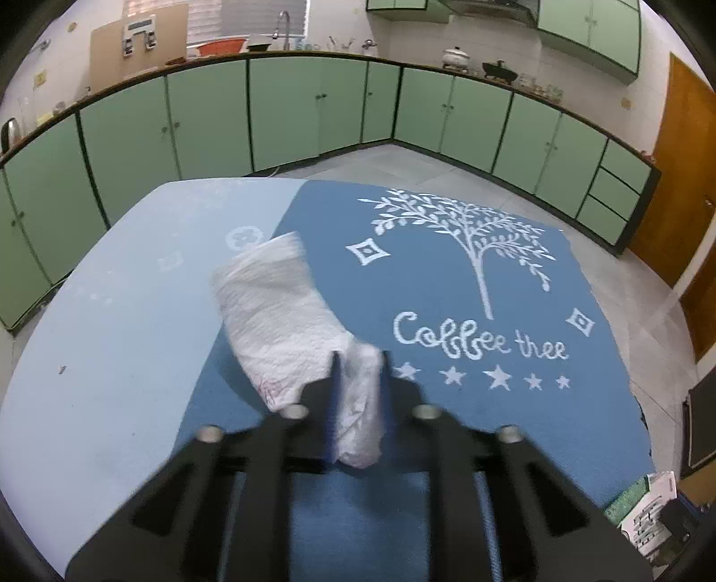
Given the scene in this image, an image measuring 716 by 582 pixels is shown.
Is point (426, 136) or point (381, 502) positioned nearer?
point (381, 502)

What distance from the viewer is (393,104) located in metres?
1.929

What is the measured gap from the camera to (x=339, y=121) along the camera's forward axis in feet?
5.381

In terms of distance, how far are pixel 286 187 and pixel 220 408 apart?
9.32 inches

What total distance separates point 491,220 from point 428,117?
2.136 metres

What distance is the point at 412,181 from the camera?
5.255ft

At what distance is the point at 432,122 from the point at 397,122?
35.0cm

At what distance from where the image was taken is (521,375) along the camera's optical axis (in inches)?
5.72

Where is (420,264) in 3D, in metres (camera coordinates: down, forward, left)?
(-0.022, 0.207, -0.046)

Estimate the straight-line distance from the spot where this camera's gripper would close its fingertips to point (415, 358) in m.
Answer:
0.037

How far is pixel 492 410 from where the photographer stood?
12.9 centimetres

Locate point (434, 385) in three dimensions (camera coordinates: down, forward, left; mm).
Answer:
(49, 139, -40)

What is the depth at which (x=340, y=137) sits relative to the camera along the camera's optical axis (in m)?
1.747

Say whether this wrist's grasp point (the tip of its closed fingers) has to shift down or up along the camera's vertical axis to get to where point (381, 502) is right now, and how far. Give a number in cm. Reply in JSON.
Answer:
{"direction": "down", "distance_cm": 5.7}

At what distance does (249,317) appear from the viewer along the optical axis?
4.62 inches

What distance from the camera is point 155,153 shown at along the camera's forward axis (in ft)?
2.921

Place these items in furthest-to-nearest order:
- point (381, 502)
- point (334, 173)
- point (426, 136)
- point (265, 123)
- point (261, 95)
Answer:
point (426, 136) > point (334, 173) > point (265, 123) > point (261, 95) > point (381, 502)

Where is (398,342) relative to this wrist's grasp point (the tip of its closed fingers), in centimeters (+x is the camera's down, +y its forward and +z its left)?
(-0.7, 2.7, -2.2)

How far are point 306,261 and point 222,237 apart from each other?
0.085 metres

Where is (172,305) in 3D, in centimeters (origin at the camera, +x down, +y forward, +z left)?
(0.8, 16.0, 13.1)

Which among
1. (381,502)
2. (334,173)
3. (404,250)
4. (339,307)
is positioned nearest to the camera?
(381,502)

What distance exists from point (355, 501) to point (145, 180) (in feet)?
4.789

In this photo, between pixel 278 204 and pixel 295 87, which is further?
pixel 295 87

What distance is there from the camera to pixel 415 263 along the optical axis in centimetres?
20.7

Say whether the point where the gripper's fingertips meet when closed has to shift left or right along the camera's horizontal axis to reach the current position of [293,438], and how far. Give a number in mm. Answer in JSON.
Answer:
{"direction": "left", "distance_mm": 19}

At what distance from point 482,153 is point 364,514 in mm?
2237

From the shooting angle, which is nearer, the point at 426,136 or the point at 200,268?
the point at 200,268
